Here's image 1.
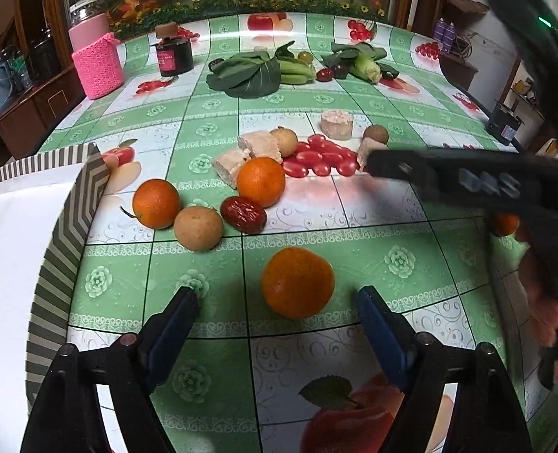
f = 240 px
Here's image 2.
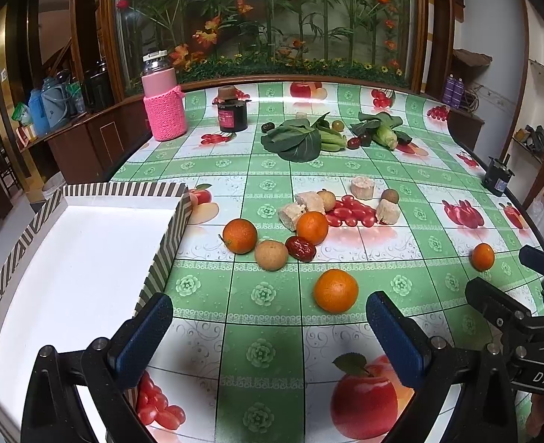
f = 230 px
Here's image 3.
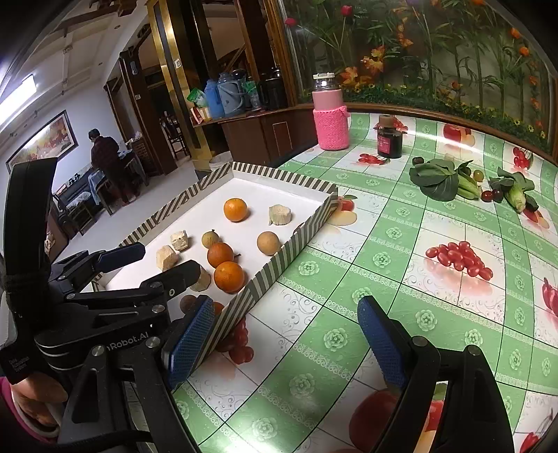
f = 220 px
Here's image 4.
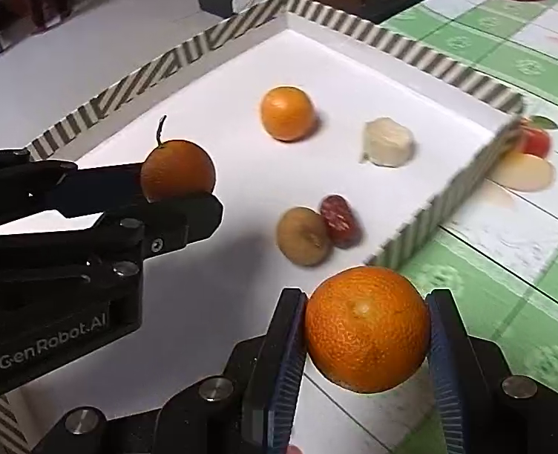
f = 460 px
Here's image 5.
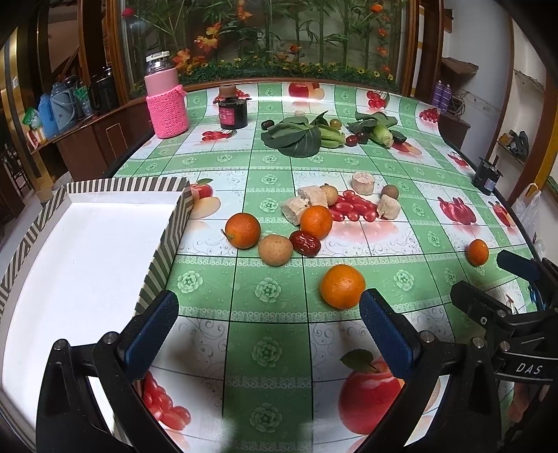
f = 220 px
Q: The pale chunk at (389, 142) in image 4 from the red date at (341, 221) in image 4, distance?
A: 61 millimeters
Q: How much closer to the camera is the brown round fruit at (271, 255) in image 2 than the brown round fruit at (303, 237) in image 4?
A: 32 millimeters
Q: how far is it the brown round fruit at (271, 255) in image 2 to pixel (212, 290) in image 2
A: 59 millimeters
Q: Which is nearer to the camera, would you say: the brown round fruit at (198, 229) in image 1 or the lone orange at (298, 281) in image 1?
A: The lone orange
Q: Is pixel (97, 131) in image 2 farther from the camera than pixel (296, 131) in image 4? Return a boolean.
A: True
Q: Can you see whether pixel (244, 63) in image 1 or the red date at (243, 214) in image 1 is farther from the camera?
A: Pixel (244, 63) in image 1
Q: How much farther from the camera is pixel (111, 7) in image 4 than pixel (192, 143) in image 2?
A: 2409 millimeters
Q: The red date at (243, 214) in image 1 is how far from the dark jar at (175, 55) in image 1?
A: 315 millimeters
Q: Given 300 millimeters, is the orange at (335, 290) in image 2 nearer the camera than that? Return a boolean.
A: True
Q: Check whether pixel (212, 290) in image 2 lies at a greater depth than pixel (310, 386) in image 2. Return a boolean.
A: True
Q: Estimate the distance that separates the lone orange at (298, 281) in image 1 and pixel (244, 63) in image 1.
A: 278 millimeters
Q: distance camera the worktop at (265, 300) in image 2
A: 177 millimeters
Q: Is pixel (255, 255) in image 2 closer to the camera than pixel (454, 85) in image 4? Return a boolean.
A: True
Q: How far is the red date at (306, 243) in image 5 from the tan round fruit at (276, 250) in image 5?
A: 28 millimeters
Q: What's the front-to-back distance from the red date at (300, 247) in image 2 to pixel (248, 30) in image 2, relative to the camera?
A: 696 millimeters
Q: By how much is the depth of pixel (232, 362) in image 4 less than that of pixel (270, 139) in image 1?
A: 68 millimeters
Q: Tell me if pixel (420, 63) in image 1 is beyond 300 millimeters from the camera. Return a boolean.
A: True
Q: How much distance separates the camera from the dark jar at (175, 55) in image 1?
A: 269 millimeters
